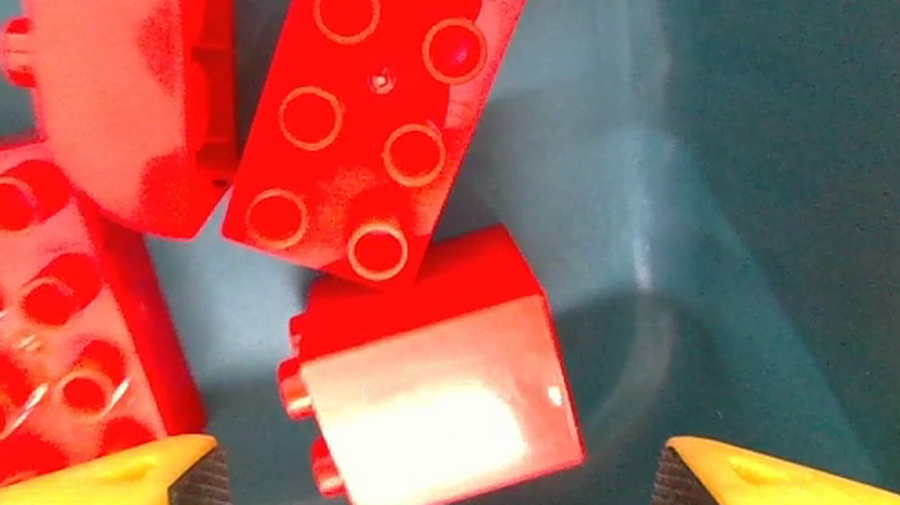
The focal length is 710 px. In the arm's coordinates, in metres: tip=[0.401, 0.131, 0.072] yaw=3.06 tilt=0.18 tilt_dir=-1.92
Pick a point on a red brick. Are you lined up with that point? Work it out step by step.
Red brick: pixel (433, 382)
Spot straight below the gripper: (437, 403)
Error right in the image: about 0.000 m
Error up in the image: about 0.003 m
Image right, in the arm's axes = (cos(yaw), sin(yaw)) = (cos(3.06), sin(3.06)) = (-0.997, 0.082)
Image up, in the arm's axes = (-sin(yaw), cos(yaw)) = (-0.082, -0.997)
Move = error right * image right + error up * image up = 0.000 * (-0.997, 0.082) + 0.003 * (-0.082, -0.997) = (0.000, -0.003) m
Target = tip + move = (0.401, 0.131) + (0.000, -0.003) = (0.401, 0.128) m
Distance to move = sqrt(0.000^2 + (-0.003)^2) = 0.003 m
Lined up (within 0.02 m)? 0.003 < 0.02, so yes
